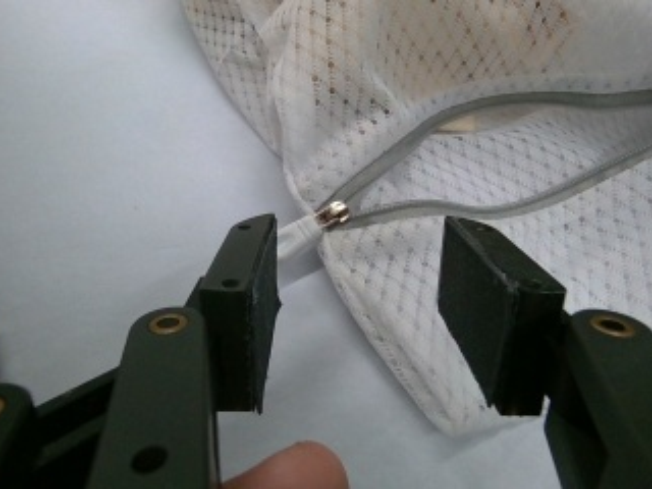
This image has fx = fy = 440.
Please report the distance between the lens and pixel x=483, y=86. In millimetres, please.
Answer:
about 184 millimetres
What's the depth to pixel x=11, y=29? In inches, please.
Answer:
about 8.4 inches
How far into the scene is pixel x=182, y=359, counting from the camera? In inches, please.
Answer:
about 2.4 inches
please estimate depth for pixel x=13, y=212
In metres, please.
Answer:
about 0.149 metres
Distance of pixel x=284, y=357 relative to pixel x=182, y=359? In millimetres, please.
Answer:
about 71 millimetres
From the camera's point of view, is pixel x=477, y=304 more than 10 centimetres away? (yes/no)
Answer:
no
